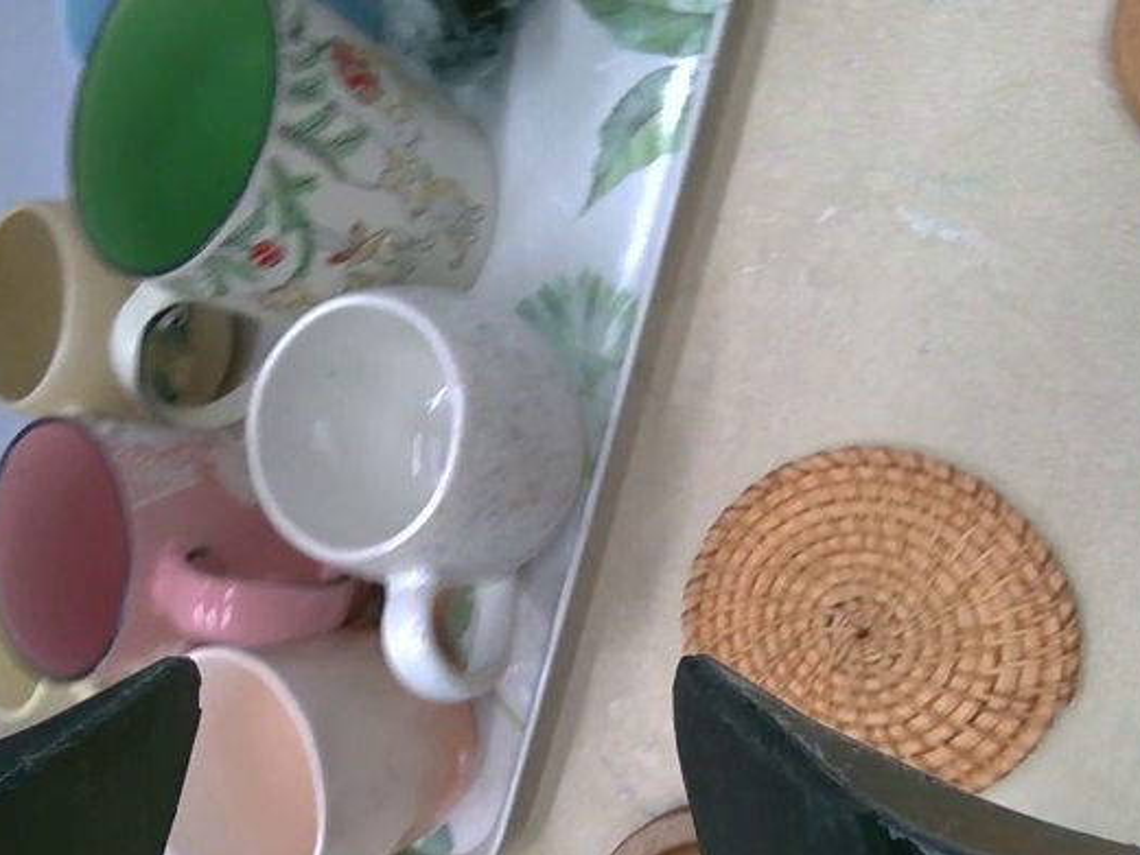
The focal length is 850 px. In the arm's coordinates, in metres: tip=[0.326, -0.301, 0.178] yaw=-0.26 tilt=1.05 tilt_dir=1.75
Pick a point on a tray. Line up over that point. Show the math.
Tray: at (589, 114)
Where the gripper would land: (732, 636)
Offset right in the image ≈ -0.044 m
Offset up in the image ≈ 0.184 m
Image right, in the arm's axes = (cos(yaw), sin(yaw)) = (cos(-0.26), sin(-0.26)) = (0.966, -0.257)
Image up, in the arm's axes = (-sin(yaw), cos(yaw)) = (0.257, 0.966)
Move = offset right × image right + offset up × image up = -0.044 × (0.966, -0.257) + 0.184 × (0.257, 0.966) = (0.005, 0.189) m
New position = tip + move = (0.326, -0.301) + (0.005, 0.189) = (0.331, -0.112) m
Distance to move = √(0.005² + 0.189²) = 0.189 m
Lined up to begin with (within 0.02 m)? 0.189 ≥ 0.02, so no
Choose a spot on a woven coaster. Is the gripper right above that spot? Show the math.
Woven coaster: at (871, 584)
Where the gripper would land: (732, 636)
Offset right in the image ≈ 0.042 m
Offset up in the image ≈ 0.016 m
Image right, in the arm's axes = (cos(yaw), sin(yaw)) = (cos(-0.26), sin(-0.26)) = (0.966, -0.257)
Image up, in the arm's axes = (-sin(yaw), cos(yaw)) = (0.257, 0.966)
Move = offset right × image right + offset up × image up = 0.042 × (0.966, -0.257) + 0.016 × (0.257, 0.966) = (0.045, 0.005) m
New position = tip + move = (0.326, -0.301) + (0.045, 0.005) = (0.371, -0.296) m
Distance to move = √(0.045² + 0.005²) = 0.045 m
Lined up (within 0.02 m)? 0.045 ≥ 0.02, so no
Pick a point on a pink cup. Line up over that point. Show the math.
Pink cup: at (132, 547)
Where the gripper would land: (732, 636)
Offset right in the image ≈ -0.131 m
Offset up in the image ≈ 0.027 m
Image right, in the arm's axes = (cos(yaw), sin(yaw)) = (cos(-0.26), sin(-0.26)) = (0.966, -0.257)
Image up, in the arm's axes = (-sin(yaw), cos(yaw)) = (0.257, 0.966)
Move = offset right × image right + offset up × image up = -0.131 × (0.966, -0.257) + 0.027 × (0.257, 0.966) = (-0.120, 0.060) m
New position = tip + move = (0.326, -0.301) + (-0.120, 0.060) = (0.206, -0.241) m
Distance to move = √((-0.120)² + 0.060²) = 0.134 m
Lined up to begin with (within 0.02 m)? 0.134 ≥ 0.02, so no
